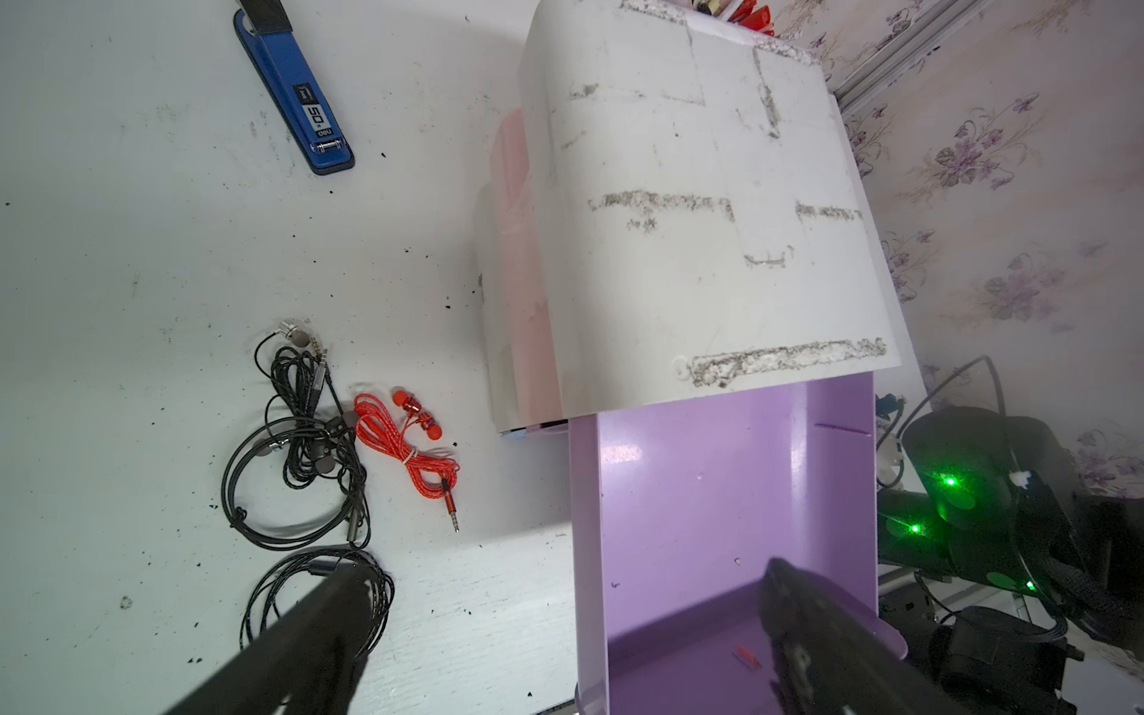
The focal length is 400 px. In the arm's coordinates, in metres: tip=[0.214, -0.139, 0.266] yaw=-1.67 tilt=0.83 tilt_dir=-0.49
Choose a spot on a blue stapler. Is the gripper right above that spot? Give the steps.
Blue stapler: pixel (264, 28)
Going straight down, the gripper lands at: (442, 508)
Error right in the image ≈ -0.167 m
Error up in the image ≈ 0.335 m
Image right, in the arm's axes = (cos(yaw), sin(yaw)) = (cos(-1.67), sin(-1.67)) = (-0.099, -0.995)
Image up, in the arm's axes = (-sin(yaw), cos(yaw)) = (0.995, -0.099)
Move = error right × image right + error up × image up = -0.167 × (-0.099, -0.995) + 0.335 × (0.995, -0.099) = (0.350, 0.133) m
New position = tip + move = (0.214, -0.139) + (0.350, 0.133) = (0.564, -0.006) m
Distance to move = √(0.350² + 0.133²) = 0.374 m
Lined up (within 0.02 m)? 0.374 ≥ 0.02, so no
